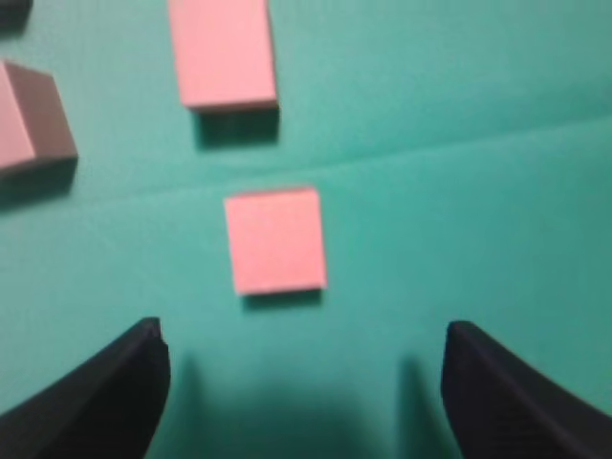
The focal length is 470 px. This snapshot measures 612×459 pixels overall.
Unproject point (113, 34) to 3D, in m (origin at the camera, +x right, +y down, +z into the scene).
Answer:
(-0.070, -0.064, 0.170)

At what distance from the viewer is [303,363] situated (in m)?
0.190

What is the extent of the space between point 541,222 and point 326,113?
0.323ft

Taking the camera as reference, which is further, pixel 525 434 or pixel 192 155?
pixel 192 155

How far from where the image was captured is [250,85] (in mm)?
147

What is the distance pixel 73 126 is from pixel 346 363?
14.0cm

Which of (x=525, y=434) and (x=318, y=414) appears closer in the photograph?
(x=525, y=434)

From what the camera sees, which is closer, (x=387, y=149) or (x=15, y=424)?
(x=15, y=424)

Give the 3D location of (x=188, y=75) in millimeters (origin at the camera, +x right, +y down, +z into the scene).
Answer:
(-37, -43, 146)

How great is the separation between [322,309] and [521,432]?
11.2 cm

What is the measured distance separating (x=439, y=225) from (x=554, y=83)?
7.0 cm

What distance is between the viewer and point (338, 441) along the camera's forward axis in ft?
0.643

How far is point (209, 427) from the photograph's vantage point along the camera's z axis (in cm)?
19.2

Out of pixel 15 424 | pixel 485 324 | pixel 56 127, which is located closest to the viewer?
pixel 15 424

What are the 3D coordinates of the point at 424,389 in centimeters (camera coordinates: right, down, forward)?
(4.8, 7.3, 19.5)

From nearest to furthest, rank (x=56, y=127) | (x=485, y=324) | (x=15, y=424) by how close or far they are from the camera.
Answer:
(x=15, y=424) → (x=56, y=127) → (x=485, y=324)

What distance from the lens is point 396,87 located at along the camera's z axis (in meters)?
0.178

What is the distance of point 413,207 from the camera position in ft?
0.607

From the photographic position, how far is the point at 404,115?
0.592ft

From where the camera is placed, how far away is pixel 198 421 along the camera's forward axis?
0.192 meters

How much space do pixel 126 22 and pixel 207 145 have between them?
51 millimetres

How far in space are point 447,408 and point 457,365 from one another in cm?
1.5

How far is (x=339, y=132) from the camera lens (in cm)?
17.9
